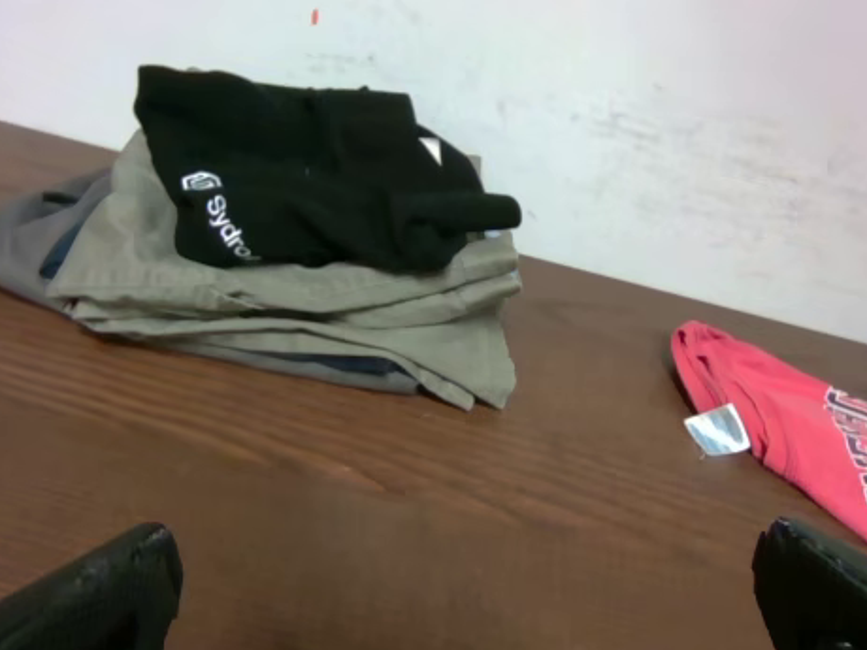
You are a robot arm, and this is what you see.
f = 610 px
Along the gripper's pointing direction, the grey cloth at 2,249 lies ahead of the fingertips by 0.284 m.
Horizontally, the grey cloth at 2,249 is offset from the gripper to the left.
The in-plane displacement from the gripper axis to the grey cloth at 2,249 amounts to 0.286 m left and 0.043 m down.
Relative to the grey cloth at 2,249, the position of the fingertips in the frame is lower.
